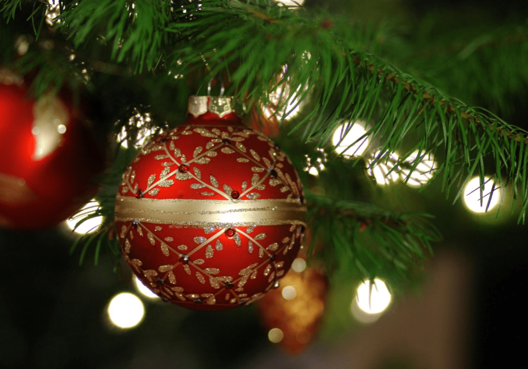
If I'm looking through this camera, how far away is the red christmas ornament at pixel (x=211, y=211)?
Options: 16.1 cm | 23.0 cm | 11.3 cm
23.0 cm
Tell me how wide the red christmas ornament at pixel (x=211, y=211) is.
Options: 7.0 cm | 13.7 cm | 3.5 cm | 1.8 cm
7.0 cm
